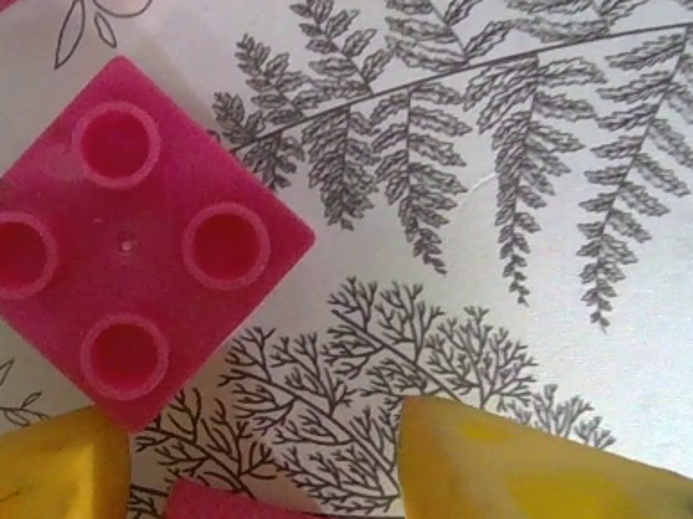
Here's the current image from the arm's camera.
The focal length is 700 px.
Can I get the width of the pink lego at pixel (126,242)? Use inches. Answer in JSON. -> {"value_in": 1.2}
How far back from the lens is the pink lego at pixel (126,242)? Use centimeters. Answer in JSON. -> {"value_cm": 7.9}
